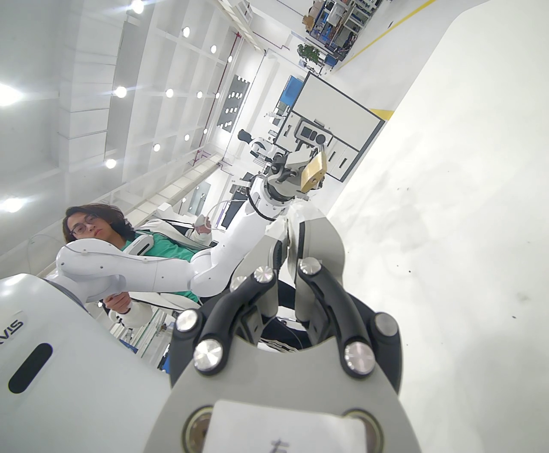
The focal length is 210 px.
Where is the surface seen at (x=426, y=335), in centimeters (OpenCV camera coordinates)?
(15.5, 12.4, 20.7)

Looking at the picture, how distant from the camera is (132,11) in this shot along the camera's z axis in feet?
9.30

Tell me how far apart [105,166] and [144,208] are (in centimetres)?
133.4

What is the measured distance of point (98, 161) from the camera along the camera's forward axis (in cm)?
365.4

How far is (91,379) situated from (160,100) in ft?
17.65

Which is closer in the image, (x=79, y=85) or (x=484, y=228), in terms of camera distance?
(x=484, y=228)

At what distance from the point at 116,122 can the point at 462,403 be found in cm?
507.5

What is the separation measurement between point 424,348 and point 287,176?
0.854 feet

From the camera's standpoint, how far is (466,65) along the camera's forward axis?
0.31 metres

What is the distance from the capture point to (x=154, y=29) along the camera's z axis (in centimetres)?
334.2

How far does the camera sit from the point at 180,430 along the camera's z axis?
4.5 cm

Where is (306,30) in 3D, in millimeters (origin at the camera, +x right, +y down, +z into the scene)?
(648, -4211, 4455)

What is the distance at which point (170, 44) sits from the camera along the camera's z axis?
12.475 feet

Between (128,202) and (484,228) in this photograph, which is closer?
(484,228)

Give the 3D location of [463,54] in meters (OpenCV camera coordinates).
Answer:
(0.319, -0.281, 0.326)

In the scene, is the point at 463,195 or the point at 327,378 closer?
the point at 327,378

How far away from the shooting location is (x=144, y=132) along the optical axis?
4312 millimetres

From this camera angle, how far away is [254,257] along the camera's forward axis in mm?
99

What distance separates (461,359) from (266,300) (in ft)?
0.67

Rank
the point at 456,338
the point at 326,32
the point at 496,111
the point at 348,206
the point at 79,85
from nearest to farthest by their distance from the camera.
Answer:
the point at 456,338 → the point at 496,111 → the point at 348,206 → the point at 79,85 → the point at 326,32

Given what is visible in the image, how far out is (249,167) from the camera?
19.083 ft

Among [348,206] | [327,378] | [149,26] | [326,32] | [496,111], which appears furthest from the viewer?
[326,32]

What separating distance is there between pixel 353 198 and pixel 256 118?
6173 millimetres
